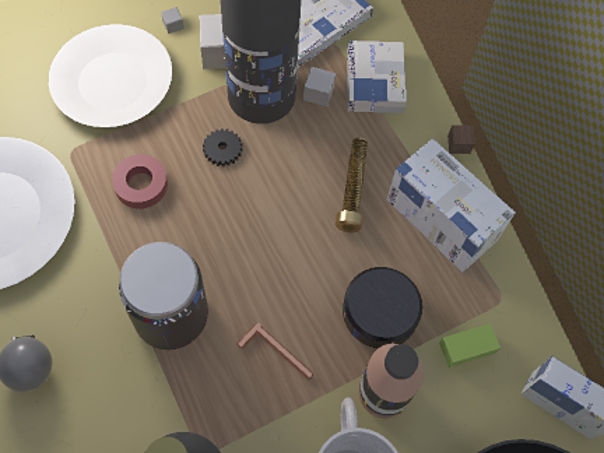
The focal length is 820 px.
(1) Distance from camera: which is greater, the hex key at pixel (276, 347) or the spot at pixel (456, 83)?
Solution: the spot at pixel (456, 83)
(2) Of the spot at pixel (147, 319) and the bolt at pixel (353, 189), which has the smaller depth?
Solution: the spot at pixel (147, 319)
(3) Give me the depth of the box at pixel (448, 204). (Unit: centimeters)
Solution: 89.8 centimetres
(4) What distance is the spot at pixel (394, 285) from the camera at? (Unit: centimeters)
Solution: 90.9 centimetres
